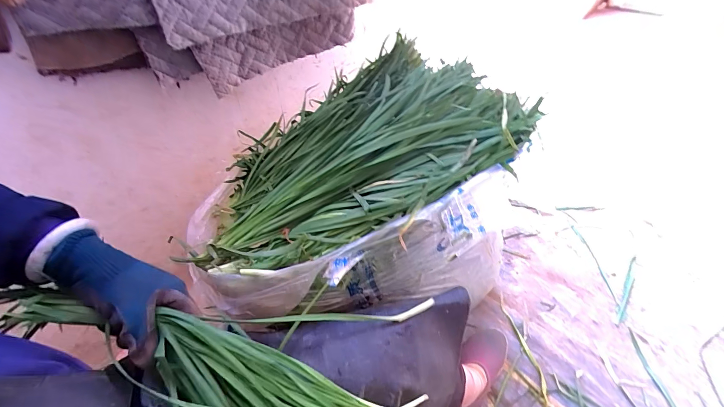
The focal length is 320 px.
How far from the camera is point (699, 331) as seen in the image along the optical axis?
0.747 m

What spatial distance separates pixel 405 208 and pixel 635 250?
87.1cm

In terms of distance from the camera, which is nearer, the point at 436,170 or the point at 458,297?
the point at 458,297

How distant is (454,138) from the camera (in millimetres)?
469

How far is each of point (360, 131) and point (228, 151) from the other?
1.620 feet

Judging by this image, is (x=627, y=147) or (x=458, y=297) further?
(x=627, y=147)

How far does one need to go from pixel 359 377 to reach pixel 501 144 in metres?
0.349

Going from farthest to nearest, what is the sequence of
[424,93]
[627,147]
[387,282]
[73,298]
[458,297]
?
[627,147] → [424,93] → [387,282] → [458,297] → [73,298]

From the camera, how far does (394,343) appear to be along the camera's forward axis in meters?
0.371

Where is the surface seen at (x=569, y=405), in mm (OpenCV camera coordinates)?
(423, 411, 658)

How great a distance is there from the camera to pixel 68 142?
0.631m

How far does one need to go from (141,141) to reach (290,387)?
0.639 meters

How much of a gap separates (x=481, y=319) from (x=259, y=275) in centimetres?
65.8

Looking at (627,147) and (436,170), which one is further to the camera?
(627,147)

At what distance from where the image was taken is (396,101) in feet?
1.695

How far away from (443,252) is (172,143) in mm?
650

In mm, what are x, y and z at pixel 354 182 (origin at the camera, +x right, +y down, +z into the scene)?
(-10, -29, 459)

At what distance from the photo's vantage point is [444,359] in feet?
1.353

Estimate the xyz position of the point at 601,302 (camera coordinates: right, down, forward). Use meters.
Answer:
(0.602, 0.250, 0.813)

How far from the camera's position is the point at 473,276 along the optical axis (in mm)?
636

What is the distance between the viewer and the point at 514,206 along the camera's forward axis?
1.053m

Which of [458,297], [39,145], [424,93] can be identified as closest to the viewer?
[458,297]

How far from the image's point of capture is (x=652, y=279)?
0.839 meters
